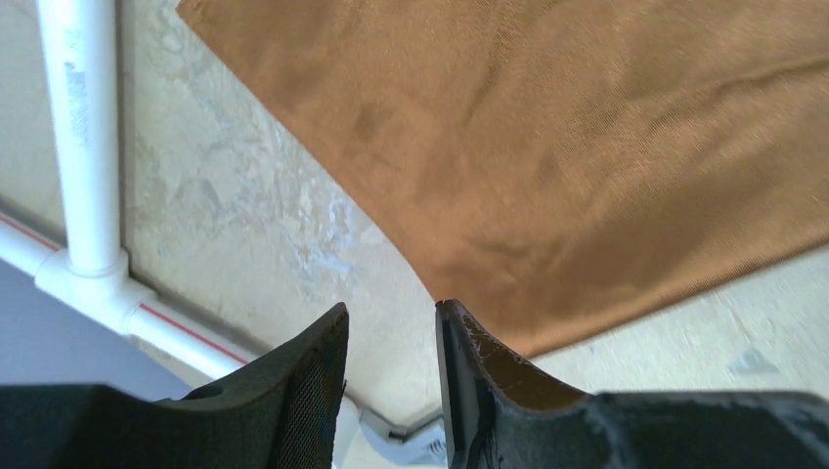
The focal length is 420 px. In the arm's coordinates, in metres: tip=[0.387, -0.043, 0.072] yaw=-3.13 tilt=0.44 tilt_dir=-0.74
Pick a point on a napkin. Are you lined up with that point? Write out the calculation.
Napkin: pixel (586, 146)
Spot straight below the gripper: (446, 228)
Error right in the picture ≈ 0.054 m
Error up in the picture ≈ 0.046 m
Picture right, in the arm's axes = (cos(yaw), sin(yaw)) = (cos(-3.13), sin(-3.13)) = (-1.000, -0.012)
Picture up, in the arm's axes = (-sin(yaw), cos(yaw)) = (0.012, -1.000)
Move = error right * picture right + error up * picture up = 0.054 * (-1.000, -0.012) + 0.046 * (0.012, -1.000) = (-0.053, -0.047) m
Goal = tip + move = (0.387, -0.043) + (-0.053, -0.047) = (0.334, -0.090) m
Distance to move = sqrt((-0.053)^2 + (-0.047)^2) = 0.071 m
Lined up (within 0.02 m)? 0.071 >= 0.02, so no
